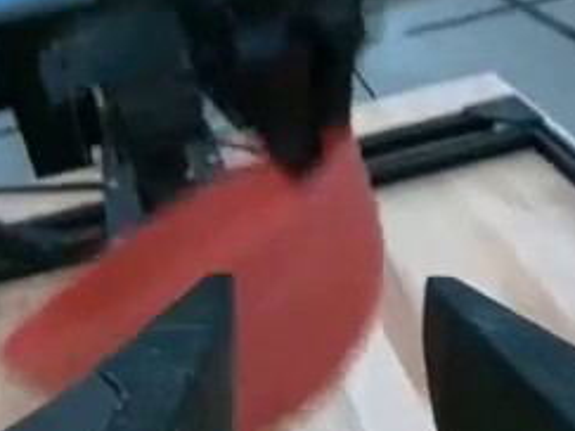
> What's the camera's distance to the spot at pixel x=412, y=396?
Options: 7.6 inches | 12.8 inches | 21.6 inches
21.6 inches
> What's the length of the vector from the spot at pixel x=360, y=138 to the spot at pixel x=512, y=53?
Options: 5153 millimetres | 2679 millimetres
2679 millimetres
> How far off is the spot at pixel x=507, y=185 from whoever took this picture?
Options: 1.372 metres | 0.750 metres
0.750 metres
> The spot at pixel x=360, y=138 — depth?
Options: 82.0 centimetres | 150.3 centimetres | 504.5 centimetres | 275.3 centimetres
82.0 centimetres
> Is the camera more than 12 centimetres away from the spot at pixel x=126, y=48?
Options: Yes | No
Yes
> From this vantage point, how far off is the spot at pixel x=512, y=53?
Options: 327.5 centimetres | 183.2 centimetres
327.5 centimetres
